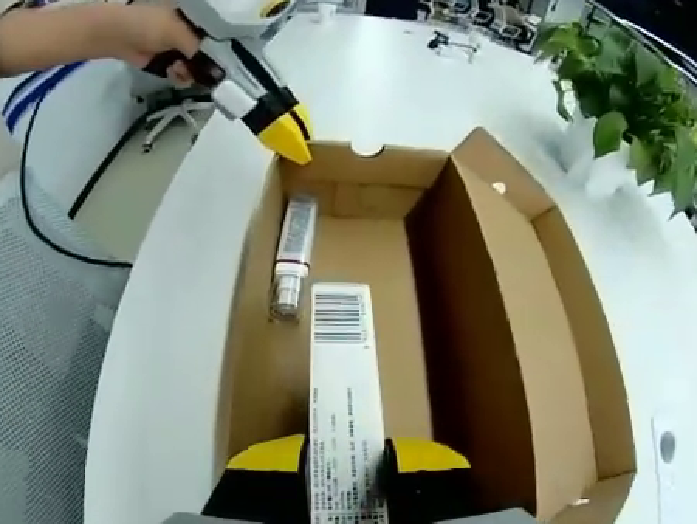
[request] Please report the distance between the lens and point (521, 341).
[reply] 17 cm
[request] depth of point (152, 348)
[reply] 23 cm
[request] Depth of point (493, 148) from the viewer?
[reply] 27 cm
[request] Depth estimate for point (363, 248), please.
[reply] 31 cm
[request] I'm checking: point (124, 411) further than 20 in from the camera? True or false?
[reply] False
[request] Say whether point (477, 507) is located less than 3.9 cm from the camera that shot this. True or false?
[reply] False
